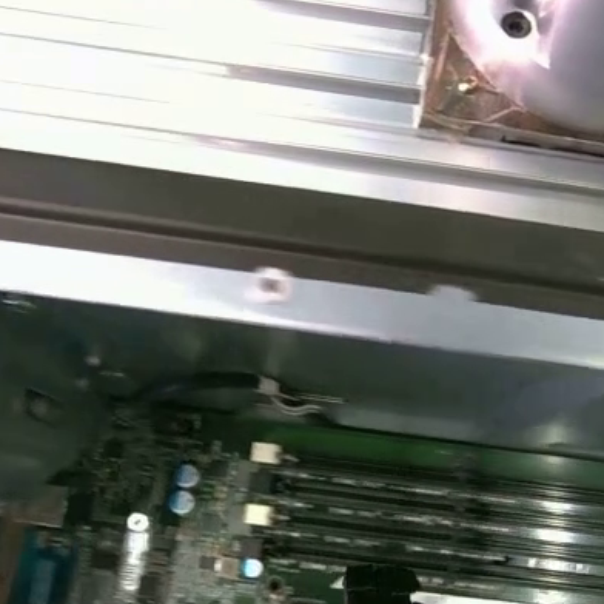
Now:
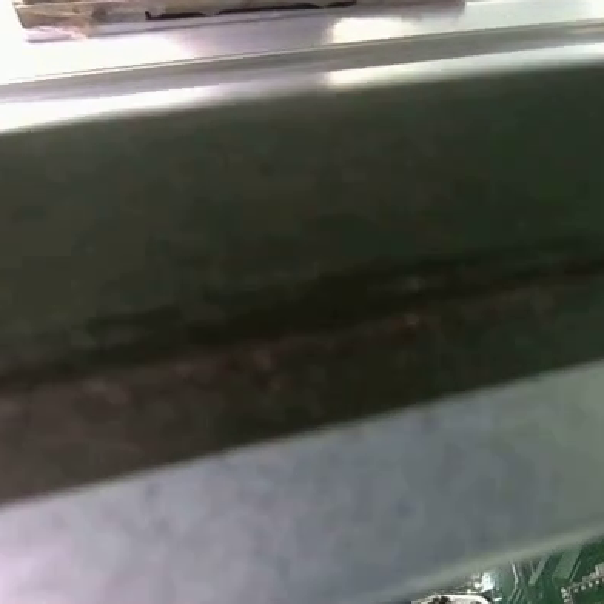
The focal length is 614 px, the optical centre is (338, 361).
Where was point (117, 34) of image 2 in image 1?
[476, 145]
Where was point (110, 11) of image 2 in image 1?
[480, 130]
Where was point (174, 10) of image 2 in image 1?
[522, 139]
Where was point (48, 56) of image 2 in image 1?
[427, 148]
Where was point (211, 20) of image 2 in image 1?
[545, 152]
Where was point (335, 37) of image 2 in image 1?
out of view
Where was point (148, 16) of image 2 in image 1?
[503, 139]
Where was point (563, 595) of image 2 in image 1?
out of view
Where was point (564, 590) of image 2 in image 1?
out of view
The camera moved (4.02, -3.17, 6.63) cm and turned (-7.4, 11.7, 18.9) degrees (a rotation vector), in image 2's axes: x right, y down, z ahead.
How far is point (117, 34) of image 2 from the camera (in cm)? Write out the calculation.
Match in image 1: (476, 145)
Lens distortion: small
Corrected for the turn = (476, 145) rotated by (7.4, -11.7, -18.9) degrees = (261, 41)
Parallax in x = 261 - 117 = 144 px
Pixels from centre = 261 - 338 = -77 px
Depth = (focal length * move right - pixels from centre * move ahead) / parallax = (614 * 4.02 - (-77) * 6.63) / 144 = (2468.28 - (-510.51)) / 144 = 2978.79 / 144 = 20.7 cm
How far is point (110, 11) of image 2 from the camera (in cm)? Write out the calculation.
Match in image 1: (480, 130)
Lens distortion: small
Corrected for the turn = (480, 130) rotated by (7.4, -11.7, -18.9) degrees = (260, 24)
Parallax in x = 260 - 110 = 150 px
Pixels from centre = 260 - 338 = -78 px
Depth = (focal length * move right - pixels from centre * move ahead) / parallax = (614 * 4.02 - (-78) * 6.63) / 150 = (2468.28 - (-517.14)) / 150 = 2985.42 / 150 = 19.9 cm
